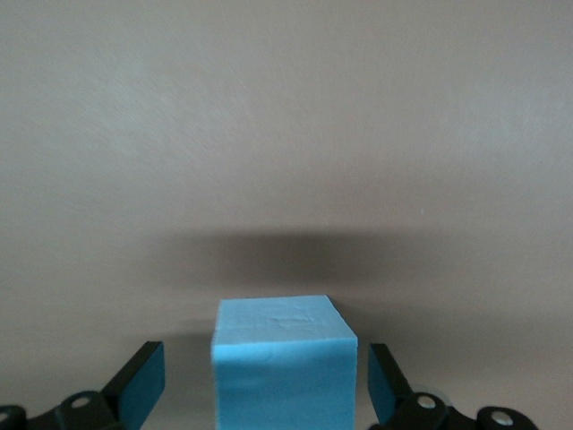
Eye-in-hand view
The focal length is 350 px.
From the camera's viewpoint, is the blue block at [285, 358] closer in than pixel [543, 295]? yes
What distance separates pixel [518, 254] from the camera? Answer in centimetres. approximately 20.0 centimetres
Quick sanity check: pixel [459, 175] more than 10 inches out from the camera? no
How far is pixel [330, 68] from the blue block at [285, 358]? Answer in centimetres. approximately 13.8 centimetres
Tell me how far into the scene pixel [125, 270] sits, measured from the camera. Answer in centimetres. approximately 17.9 centimetres
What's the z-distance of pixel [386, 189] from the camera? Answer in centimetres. approximately 18.6 centimetres
